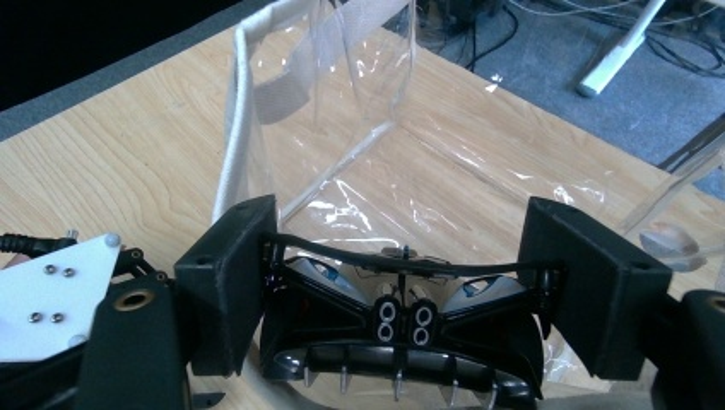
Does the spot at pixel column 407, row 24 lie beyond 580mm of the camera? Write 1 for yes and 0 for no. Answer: 0
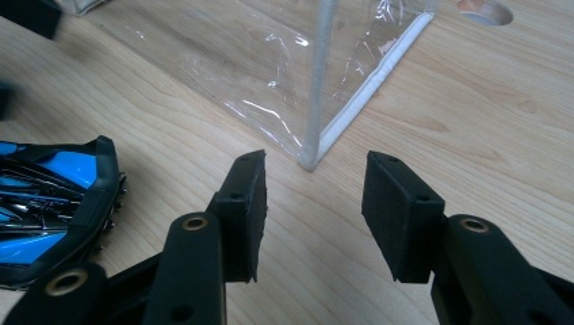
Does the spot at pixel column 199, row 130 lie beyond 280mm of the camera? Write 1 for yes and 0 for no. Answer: 0
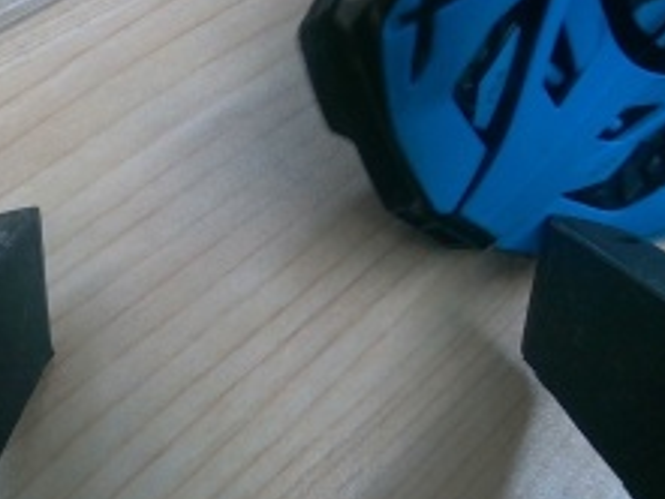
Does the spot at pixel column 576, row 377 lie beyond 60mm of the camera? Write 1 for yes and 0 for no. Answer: 1
